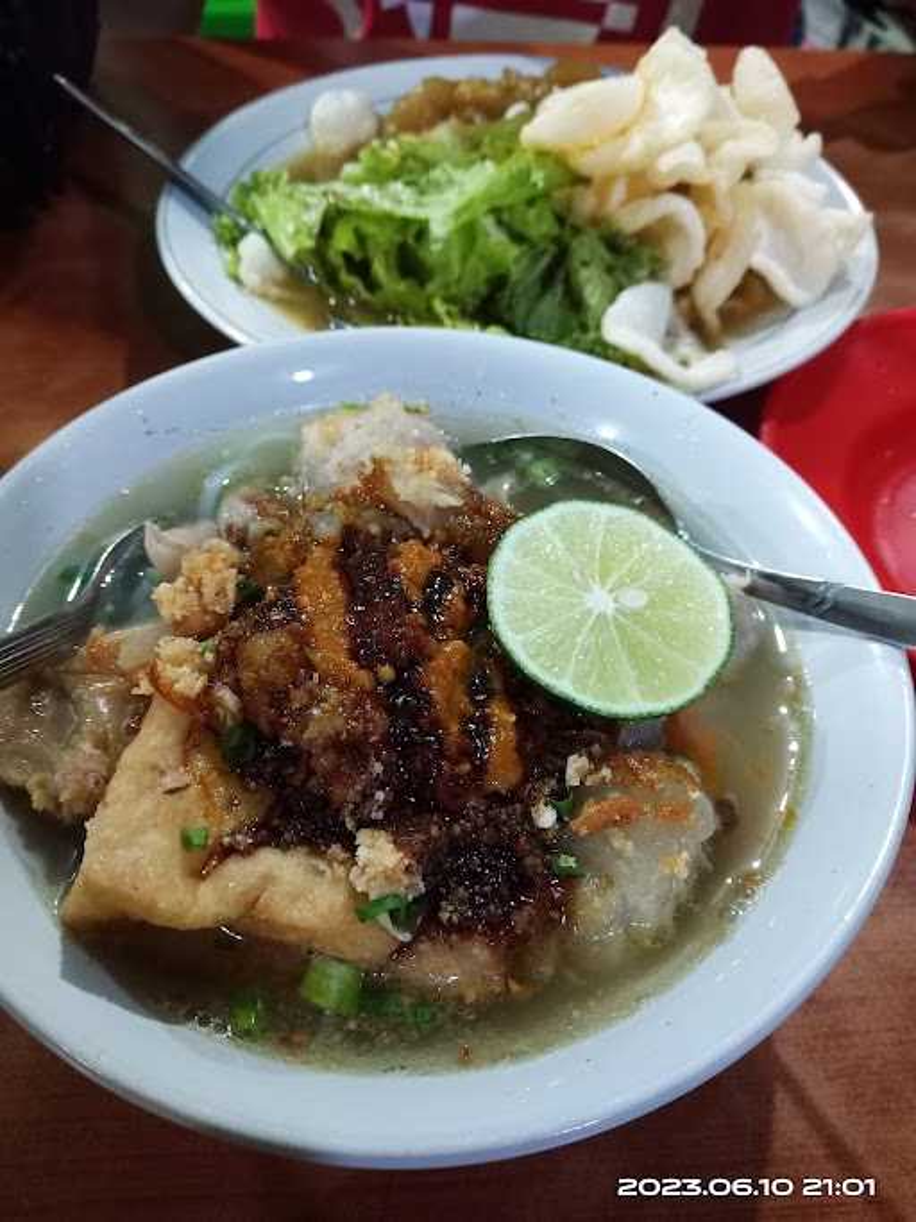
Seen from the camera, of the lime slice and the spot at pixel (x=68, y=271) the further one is the spot at pixel (x=68, y=271).
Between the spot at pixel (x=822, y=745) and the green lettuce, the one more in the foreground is the spot at pixel (x=822, y=745).
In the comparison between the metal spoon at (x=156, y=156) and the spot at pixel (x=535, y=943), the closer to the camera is the spot at pixel (x=535, y=943).
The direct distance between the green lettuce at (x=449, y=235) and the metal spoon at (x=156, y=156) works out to 9.2 centimetres.
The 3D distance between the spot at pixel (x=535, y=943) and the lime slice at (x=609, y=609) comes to 6.7 centimetres.
